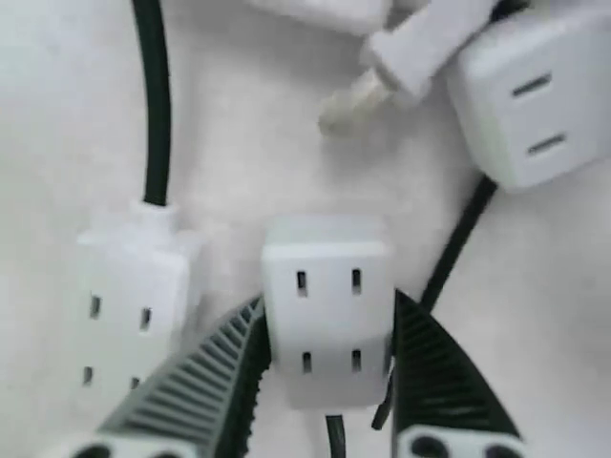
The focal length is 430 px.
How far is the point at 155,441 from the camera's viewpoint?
7.7 cm

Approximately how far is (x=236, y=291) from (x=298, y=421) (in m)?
0.060

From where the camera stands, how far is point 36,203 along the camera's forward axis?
122 millimetres

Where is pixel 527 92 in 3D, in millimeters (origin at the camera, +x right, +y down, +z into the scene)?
(46, -28, 90)

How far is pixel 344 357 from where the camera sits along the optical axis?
10.6 cm

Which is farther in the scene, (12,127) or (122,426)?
(12,127)

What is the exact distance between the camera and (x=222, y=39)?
104 millimetres

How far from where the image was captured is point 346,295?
0.102 m

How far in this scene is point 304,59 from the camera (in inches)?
4.18

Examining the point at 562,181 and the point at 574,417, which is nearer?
the point at 562,181

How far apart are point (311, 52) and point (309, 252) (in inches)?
1.92

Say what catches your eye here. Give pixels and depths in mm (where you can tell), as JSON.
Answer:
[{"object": "loose plug", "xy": [410, 49], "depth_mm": 92}, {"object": "white outlet block", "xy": [326, 262], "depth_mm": 99}, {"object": "black cord", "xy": [154, 106]}]

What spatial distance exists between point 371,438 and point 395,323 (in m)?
0.079

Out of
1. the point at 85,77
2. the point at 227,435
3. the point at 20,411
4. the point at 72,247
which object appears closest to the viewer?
the point at 227,435

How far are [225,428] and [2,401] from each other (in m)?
0.122

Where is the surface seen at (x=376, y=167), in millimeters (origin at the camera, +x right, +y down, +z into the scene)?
(19, -17, 118)

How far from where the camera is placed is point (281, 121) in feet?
0.369

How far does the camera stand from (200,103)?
111 millimetres
